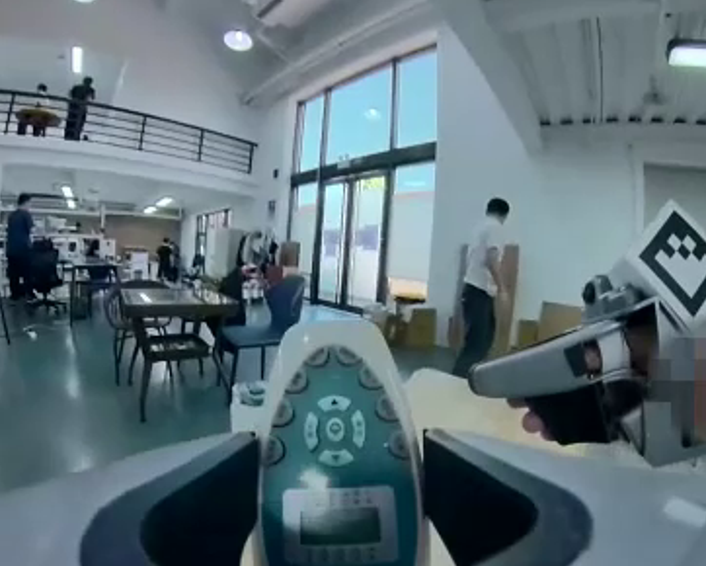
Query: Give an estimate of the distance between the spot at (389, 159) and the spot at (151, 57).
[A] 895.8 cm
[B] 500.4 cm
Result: [B] 500.4 cm
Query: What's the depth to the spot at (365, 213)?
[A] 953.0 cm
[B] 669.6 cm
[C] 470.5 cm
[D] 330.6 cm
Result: [C] 470.5 cm
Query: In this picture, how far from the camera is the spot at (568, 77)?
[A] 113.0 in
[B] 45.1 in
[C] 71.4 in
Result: [C] 71.4 in
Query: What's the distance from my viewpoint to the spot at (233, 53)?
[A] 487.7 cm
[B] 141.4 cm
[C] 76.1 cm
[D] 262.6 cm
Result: [A] 487.7 cm
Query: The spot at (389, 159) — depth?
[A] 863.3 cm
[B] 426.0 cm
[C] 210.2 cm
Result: [B] 426.0 cm
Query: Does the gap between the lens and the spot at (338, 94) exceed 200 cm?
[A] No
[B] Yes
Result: [B] Yes
